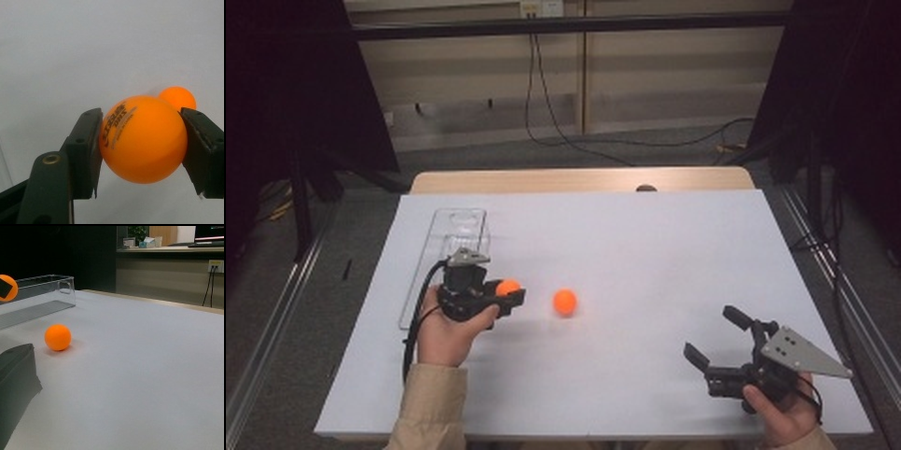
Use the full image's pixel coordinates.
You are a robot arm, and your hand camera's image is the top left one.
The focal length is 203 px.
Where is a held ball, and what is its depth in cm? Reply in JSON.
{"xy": [143, 138], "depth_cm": 7.6}
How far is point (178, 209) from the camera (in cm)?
17.1
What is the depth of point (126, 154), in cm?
7.8
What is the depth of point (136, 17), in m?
0.289
